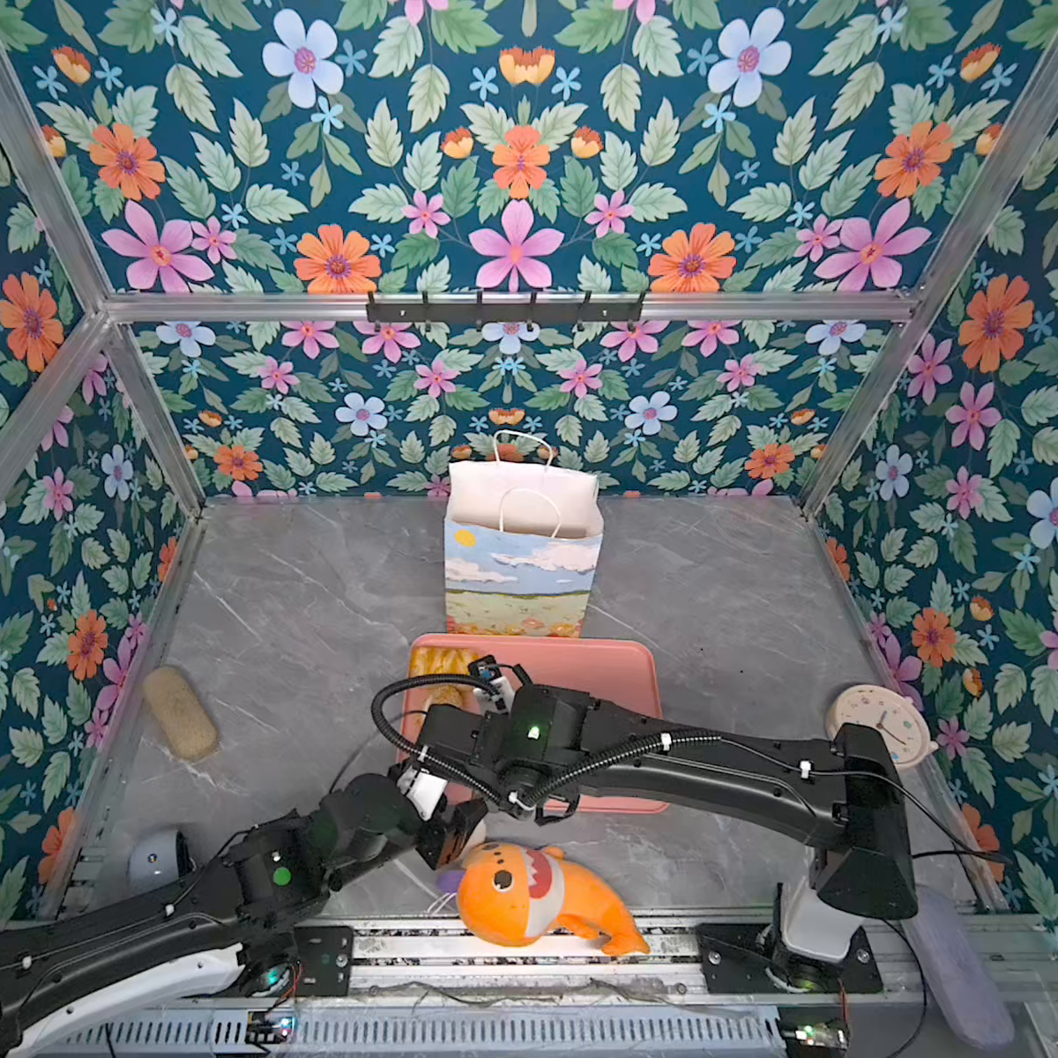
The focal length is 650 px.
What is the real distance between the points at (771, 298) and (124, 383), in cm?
100.5
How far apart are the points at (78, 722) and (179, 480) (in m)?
0.469
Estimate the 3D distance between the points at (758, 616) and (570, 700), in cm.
68.7
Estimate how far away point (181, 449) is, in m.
1.180
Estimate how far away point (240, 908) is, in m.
0.546
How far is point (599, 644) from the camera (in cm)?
102.2
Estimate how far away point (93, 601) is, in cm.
97.9
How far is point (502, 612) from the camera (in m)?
0.964
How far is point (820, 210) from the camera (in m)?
0.856
